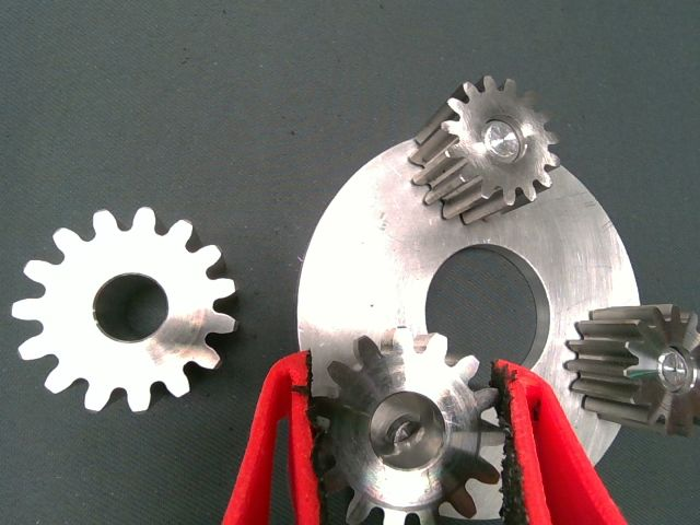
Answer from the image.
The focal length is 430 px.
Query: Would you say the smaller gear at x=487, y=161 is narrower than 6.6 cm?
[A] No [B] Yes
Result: B
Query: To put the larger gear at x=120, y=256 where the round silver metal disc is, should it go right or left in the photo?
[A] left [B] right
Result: B
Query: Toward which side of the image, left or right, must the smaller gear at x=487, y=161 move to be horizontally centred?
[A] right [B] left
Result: B
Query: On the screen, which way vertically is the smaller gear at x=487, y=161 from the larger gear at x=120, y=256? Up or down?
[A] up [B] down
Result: A
